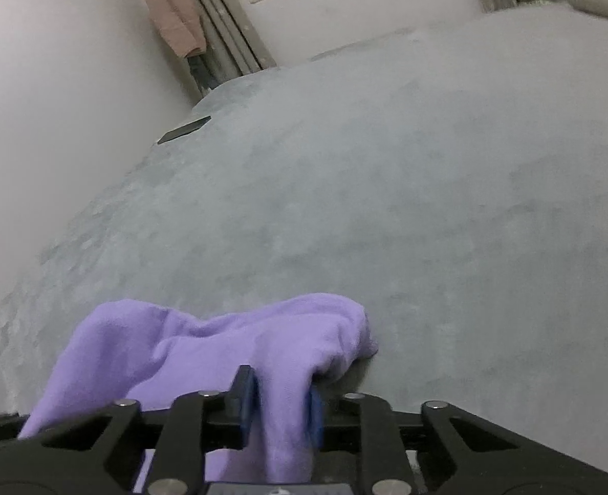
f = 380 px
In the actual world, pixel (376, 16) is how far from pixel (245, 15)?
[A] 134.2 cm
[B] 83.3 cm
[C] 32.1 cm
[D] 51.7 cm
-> B
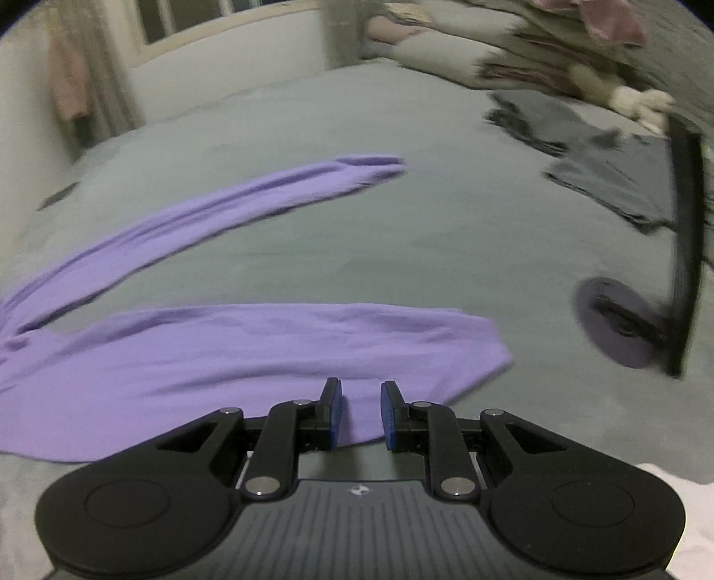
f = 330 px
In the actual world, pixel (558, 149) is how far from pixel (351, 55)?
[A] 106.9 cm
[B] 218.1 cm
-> B
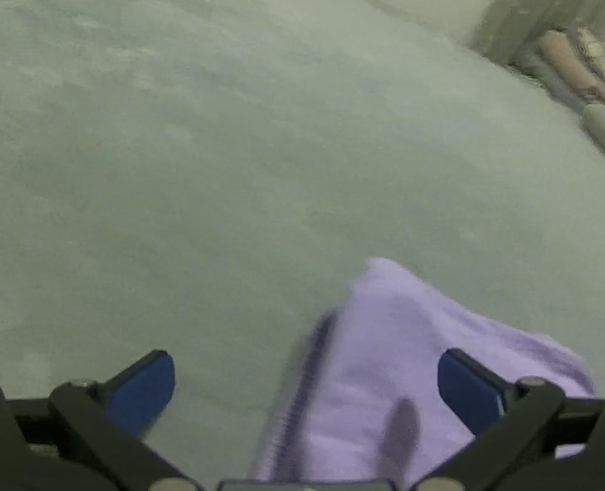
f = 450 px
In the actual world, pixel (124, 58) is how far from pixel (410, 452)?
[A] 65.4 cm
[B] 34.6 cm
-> B
